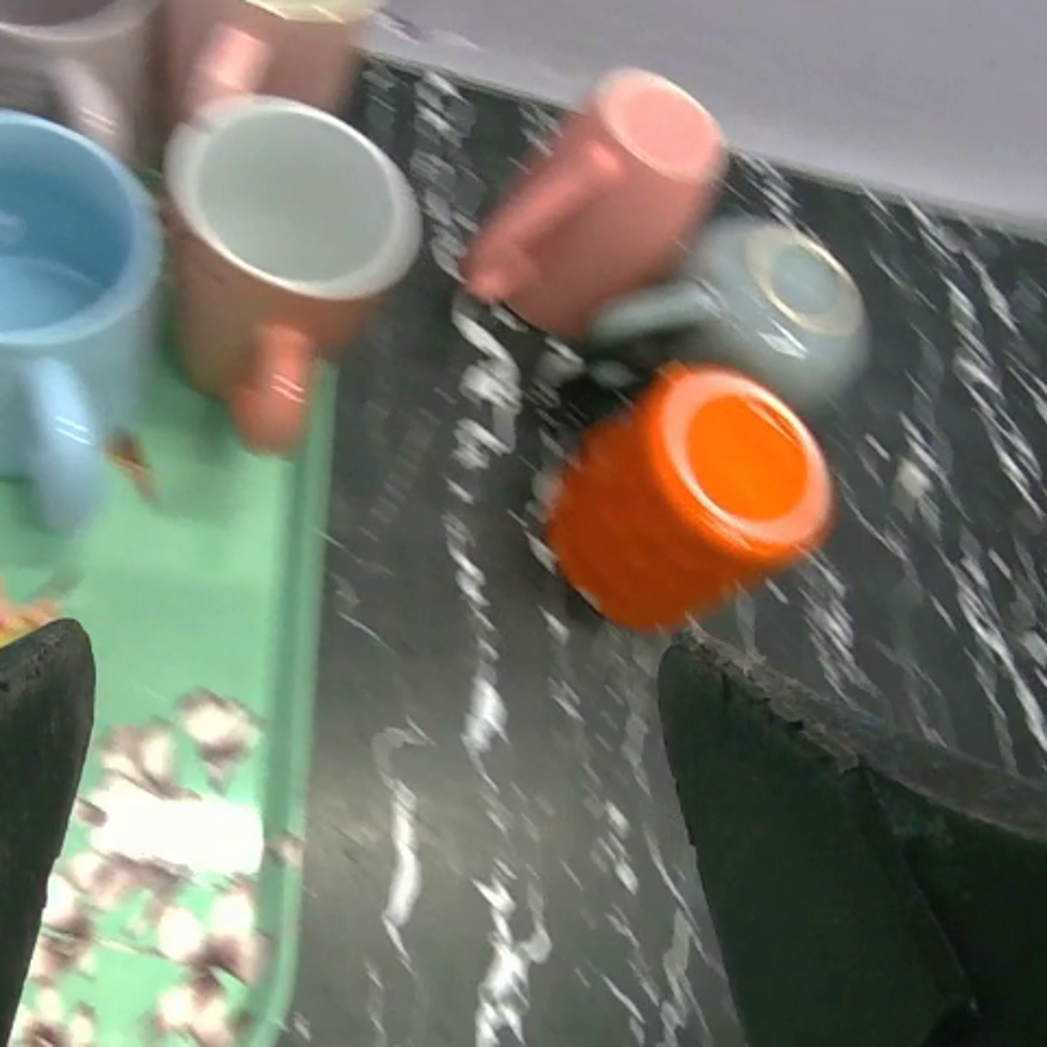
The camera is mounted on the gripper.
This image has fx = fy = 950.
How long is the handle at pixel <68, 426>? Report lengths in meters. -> Around 0.057 meters long.
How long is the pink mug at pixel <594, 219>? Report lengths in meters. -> Around 0.120 meters long.
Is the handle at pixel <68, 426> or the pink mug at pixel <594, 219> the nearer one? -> the handle
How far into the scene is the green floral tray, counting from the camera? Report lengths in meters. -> Roughly 0.362 meters.
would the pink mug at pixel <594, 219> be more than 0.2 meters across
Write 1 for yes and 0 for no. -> 0
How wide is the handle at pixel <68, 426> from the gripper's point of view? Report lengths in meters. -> It measures about 0.021 meters.
